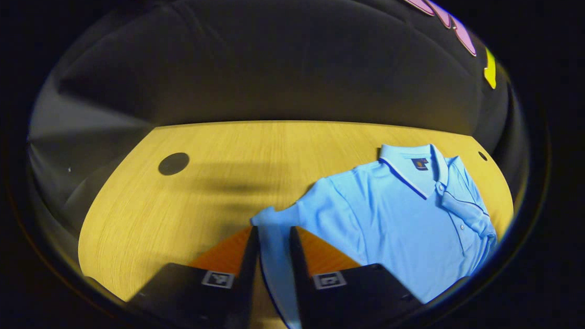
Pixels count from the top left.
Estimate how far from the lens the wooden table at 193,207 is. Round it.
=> 16 centimeters
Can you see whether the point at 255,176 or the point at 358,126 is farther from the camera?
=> the point at 358,126
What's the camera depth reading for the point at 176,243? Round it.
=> 13 centimeters
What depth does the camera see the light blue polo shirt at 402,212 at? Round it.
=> 16 centimeters
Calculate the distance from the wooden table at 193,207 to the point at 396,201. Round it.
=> 24 centimeters
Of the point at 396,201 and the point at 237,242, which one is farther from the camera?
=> the point at 396,201
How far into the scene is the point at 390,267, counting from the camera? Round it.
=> 12 centimeters
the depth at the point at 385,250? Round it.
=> 13 centimeters
